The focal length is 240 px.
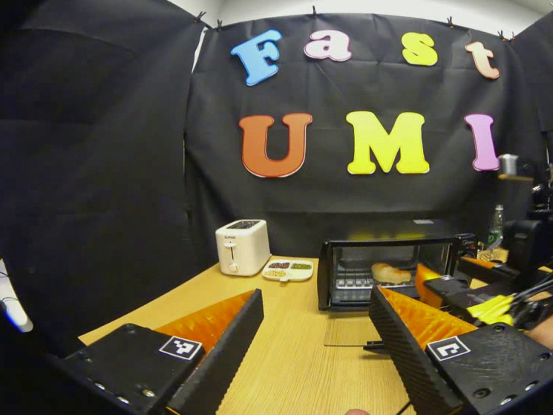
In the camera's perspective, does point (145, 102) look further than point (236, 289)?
Yes

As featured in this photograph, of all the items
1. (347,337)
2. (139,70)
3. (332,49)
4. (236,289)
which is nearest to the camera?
(347,337)

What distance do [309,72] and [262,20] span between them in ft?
1.734

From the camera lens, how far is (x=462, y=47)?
2.064 ft

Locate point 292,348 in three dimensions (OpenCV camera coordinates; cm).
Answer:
(1.4, 27.2, 33.6)

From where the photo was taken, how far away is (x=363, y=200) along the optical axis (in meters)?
0.832

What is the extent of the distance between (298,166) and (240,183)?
0.811 ft

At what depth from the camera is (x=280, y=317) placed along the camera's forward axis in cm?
44.0

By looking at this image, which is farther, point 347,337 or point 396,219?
point 396,219

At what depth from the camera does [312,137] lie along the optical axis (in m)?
0.868

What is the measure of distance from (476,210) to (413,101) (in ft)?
1.902

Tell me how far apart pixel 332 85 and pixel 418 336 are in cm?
100.9

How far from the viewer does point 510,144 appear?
61.6cm

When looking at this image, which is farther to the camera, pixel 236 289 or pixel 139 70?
pixel 139 70

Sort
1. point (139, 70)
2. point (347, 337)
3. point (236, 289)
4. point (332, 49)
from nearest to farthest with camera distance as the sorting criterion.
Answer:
point (347, 337) < point (236, 289) < point (139, 70) < point (332, 49)

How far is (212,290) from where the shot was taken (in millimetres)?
559

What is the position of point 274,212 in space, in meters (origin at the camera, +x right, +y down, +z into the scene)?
(-0.009, 0.023, 0.926)

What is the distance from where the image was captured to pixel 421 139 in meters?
0.758

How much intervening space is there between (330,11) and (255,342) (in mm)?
1546

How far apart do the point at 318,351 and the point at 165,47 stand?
4.175 feet

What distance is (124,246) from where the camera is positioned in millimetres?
729

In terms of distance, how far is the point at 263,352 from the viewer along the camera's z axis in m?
0.327

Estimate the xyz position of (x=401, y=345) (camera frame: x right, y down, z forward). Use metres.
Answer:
(0.051, 0.073, 0.079)
